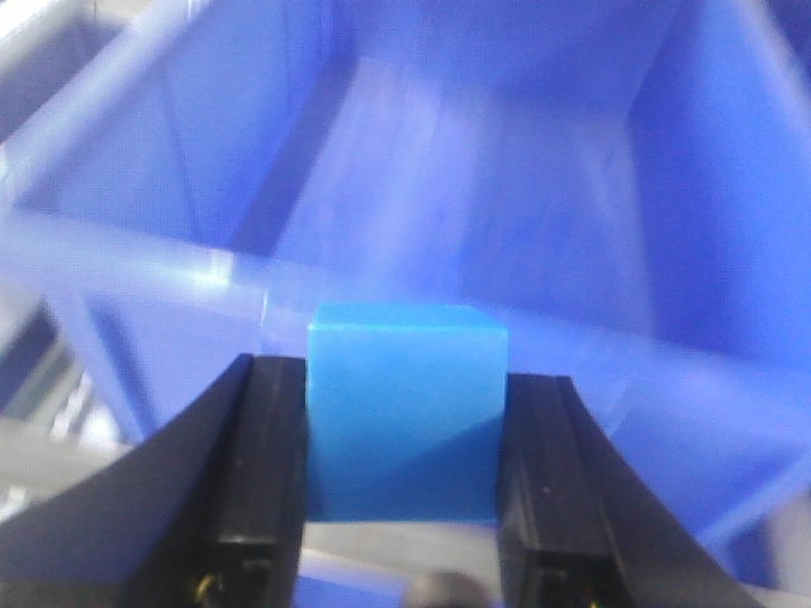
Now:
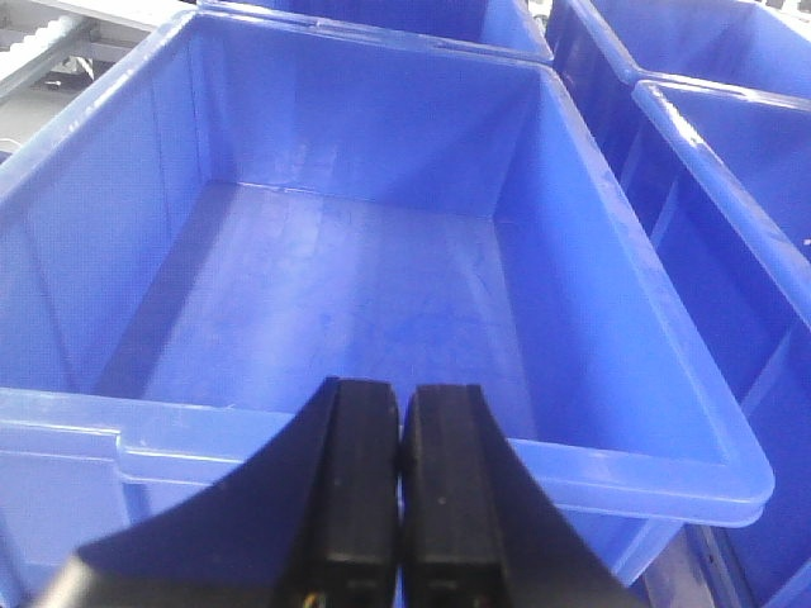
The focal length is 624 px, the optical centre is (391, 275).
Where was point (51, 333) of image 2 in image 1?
[185, 198]
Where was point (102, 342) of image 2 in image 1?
[227, 214]
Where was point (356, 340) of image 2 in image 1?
[472, 235]
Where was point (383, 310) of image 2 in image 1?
[501, 207]
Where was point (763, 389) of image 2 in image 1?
out of view
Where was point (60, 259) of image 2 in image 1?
[194, 124]
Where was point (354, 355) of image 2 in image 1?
[468, 250]
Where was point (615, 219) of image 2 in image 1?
[793, 118]
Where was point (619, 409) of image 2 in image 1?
[769, 329]
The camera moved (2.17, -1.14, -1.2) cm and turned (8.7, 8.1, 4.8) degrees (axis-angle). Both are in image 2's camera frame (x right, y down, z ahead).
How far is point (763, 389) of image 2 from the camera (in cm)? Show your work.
Match in image 1: out of view, so can't triangulate
Depth: about 39.1 cm
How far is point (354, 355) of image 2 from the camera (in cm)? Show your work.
Match in image 1: (468, 250)
Lens distortion: small
With the camera's turn undone = (468, 250) rotated by (-8.7, -8.1, -4.8) degrees = (381, 342)
Shift in x = 381 - 354 = 27 px
Pixels from centre = 381 - 391 = -10 px
Depth = (focal length * move right - pixels from centre * move ahead) / shift = (624 * 2.17 - (-10) * (-1.2)) / 27 = (1354.08 - 12) / 27 = 1342.08 / 27 = 49.7 cm
